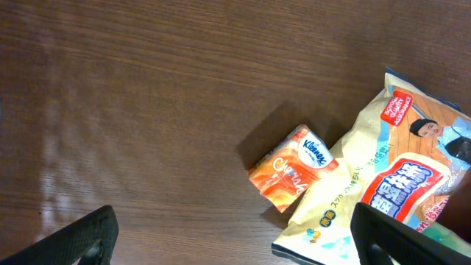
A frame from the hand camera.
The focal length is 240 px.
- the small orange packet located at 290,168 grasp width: 49 mm
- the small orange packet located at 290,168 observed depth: 227 mm
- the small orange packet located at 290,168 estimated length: 76 mm
